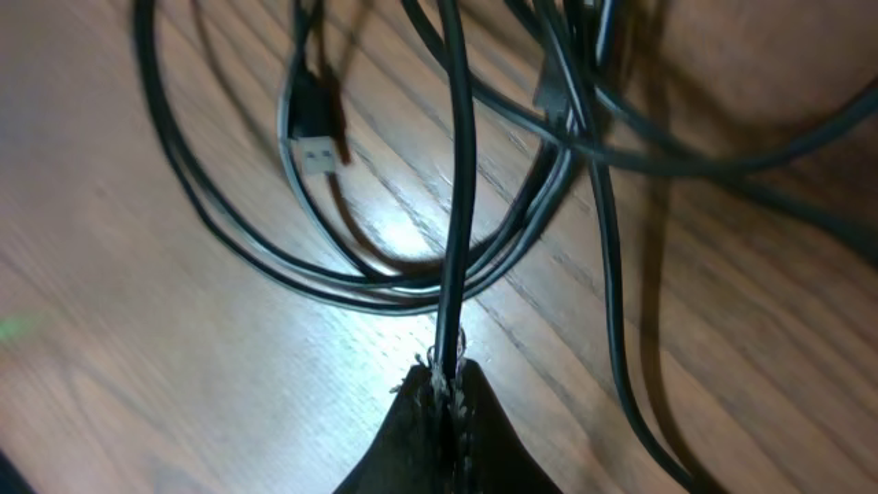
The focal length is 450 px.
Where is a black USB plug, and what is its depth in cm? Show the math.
Location: (312, 128)
Edge pixels: (311, 173), (315, 76)
Apparent size = sqrt((315 - 311)^2 + (173 - 76)^2) = 97 px
Physical size ≈ 3.4 cm
Distance = focal length * physical size / apparent size = 450 * 3.4 / 97 = 15.8 cm
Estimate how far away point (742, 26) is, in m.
0.108
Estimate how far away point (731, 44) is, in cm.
11.0
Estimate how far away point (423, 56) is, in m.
0.142
